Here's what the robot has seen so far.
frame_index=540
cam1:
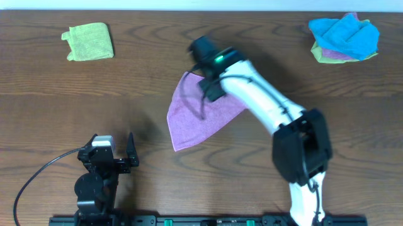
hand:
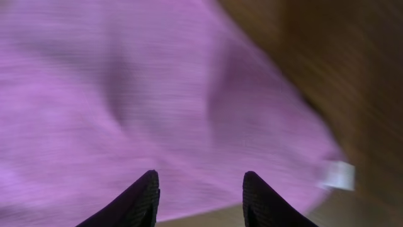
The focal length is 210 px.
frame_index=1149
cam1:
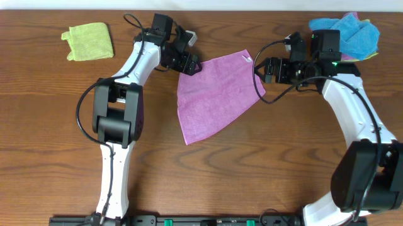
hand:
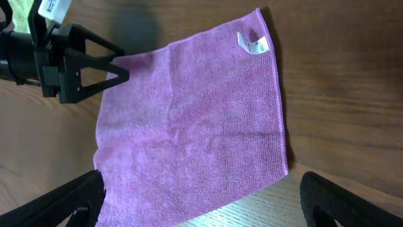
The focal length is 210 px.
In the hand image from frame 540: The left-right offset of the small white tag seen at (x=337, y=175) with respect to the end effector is 15 centimetres to the right.
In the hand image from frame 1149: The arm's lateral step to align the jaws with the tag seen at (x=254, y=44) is 6 centimetres to the right.
